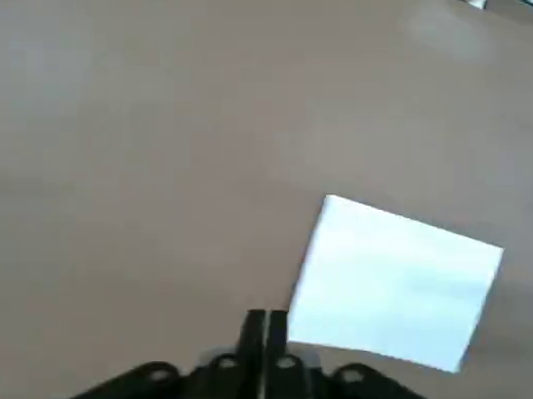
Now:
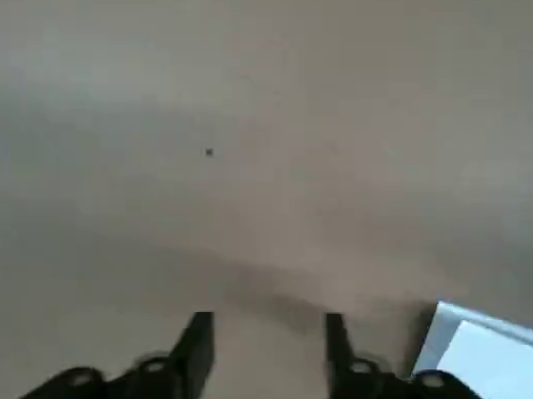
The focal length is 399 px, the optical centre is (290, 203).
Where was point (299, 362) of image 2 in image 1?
[263, 222]
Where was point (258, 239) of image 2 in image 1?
[246, 169]
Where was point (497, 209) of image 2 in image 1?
[339, 157]
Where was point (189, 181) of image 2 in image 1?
[217, 143]
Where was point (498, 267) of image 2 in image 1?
[340, 180]
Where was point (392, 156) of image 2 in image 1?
[301, 135]
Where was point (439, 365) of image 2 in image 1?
[318, 219]
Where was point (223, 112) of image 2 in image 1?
[233, 114]
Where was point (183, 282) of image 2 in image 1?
[213, 188]
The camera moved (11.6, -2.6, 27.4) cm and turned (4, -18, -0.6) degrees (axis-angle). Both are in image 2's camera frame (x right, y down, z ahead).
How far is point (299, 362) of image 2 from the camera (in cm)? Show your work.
Match in image 1: (263, 222)
Lens distortion: small
Without the rotation = (263, 222) rotated by (-4, 18, 0.6) degrees = (390, 252)
Shift in y = 252 - 362 = -110 px
Pixels from centre = 252 - 203 = 49 px
Depth = (focal length * move down - pixels from centre * move ahead) / shift = (399 * (-2.6) - 49 * 27.4) / (-110) = (-1037.4 - 1342.6) / (-110) = -2380 / (-110) = 21.6 cm
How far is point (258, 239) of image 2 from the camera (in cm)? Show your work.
Match in image 1: (246, 169)
Lens distortion: small
Without the rotation = (246, 169) rotated by (-4, 18, 0.6) degrees = (373, 197)
Shift in x = 373 - 258 = 115 px
Pixels from centre = 373 - 290 = 83 px
Depth = (focal length * move right - pixels from centre * move ahead) / shift = (399 * 11.6 - 83 * 27.4) / 115 = (4628.4 - 2274.2) / 115 = 2354.2 / 115 = 20.5 cm
